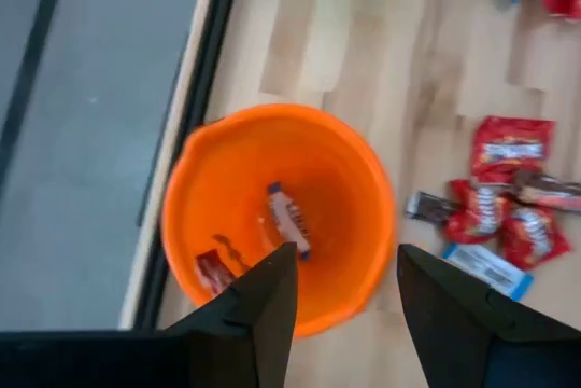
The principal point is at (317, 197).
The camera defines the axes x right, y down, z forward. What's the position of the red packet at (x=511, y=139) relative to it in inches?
[8.0, -2.4, 14.3]
